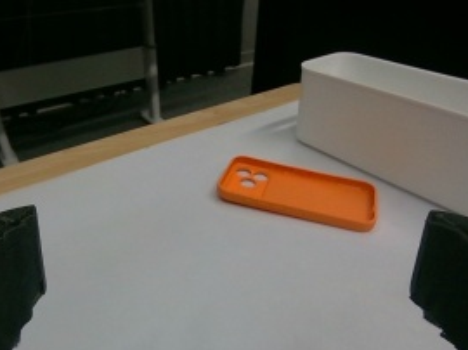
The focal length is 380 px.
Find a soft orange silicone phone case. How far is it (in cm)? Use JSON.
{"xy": [331, 200], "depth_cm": 37.8}
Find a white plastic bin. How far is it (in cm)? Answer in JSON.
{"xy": [453, 136], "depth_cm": 32.8}
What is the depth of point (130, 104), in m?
2.254
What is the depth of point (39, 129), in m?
2.000
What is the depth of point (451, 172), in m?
0.342
